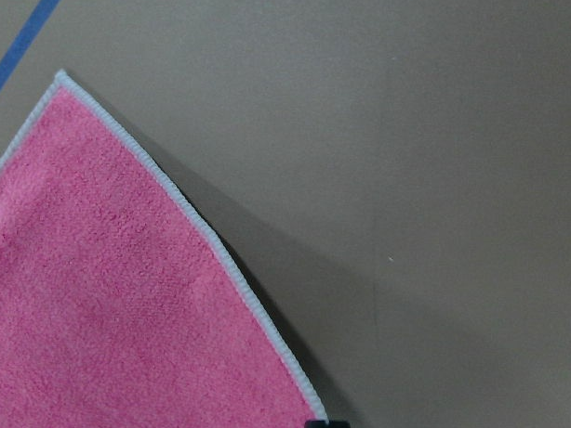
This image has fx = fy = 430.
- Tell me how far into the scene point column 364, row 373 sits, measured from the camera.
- About 21 centimetres from the camera.
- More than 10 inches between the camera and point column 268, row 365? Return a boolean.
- false
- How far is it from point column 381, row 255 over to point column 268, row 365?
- I get 7 centimetres.
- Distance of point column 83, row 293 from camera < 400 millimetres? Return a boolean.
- true
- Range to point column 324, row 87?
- It's 20 centimetres away.
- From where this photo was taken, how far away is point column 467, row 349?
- Maybe 19 centimetres.
